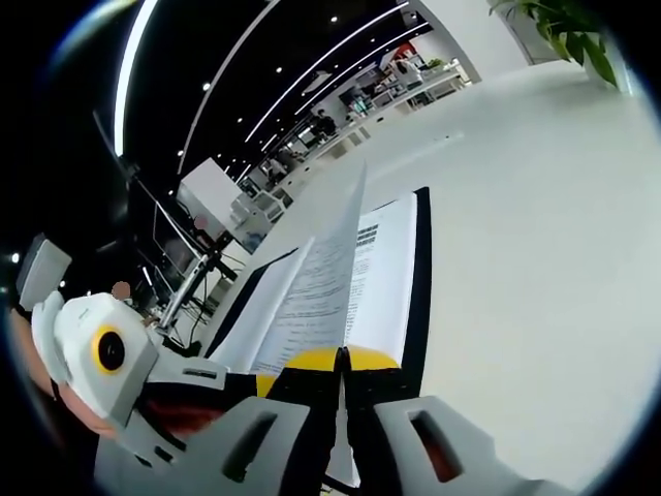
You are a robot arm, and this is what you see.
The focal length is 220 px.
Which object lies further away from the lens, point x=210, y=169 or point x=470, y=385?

Point x=210, y=169

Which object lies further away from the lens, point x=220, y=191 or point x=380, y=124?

Point x=220, y=191

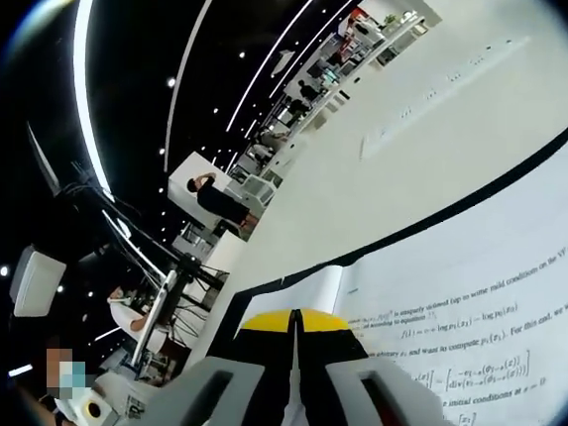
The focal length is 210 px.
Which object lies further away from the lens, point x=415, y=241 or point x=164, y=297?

Point x=164, y=297

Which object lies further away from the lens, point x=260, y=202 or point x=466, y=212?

Point x=260, y=202

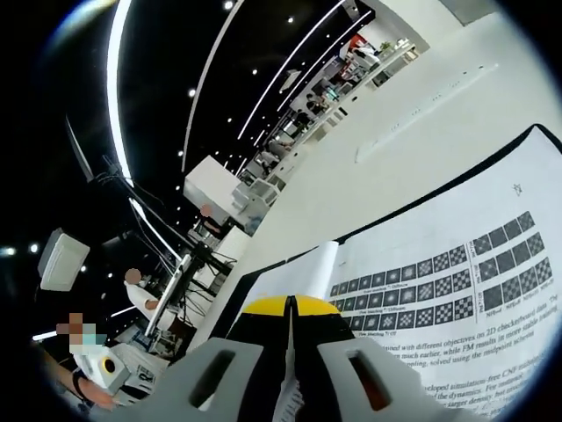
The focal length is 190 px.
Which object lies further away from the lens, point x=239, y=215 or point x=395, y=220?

Point x=239, y=215

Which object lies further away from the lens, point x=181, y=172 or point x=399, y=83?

Point x=181, y=172

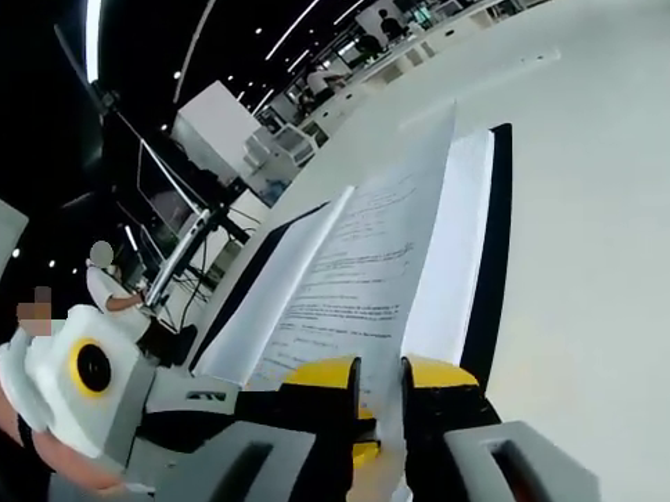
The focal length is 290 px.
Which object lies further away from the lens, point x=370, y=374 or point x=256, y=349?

Point x=256, y=349

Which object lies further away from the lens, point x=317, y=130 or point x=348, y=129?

Point x=317, y=130

